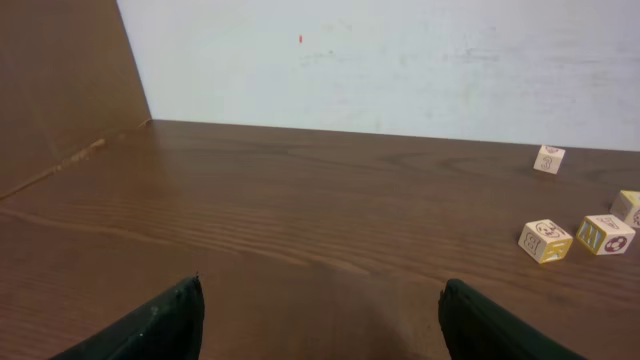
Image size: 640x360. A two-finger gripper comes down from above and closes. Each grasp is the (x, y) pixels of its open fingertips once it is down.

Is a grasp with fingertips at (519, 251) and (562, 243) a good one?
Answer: Yes

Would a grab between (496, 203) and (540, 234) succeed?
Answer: No

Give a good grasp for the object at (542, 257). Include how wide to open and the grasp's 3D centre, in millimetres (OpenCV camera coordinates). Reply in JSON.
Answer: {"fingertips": [[517, 229], [567, 268]], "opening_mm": 62, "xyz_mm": [226, 69, 334]}

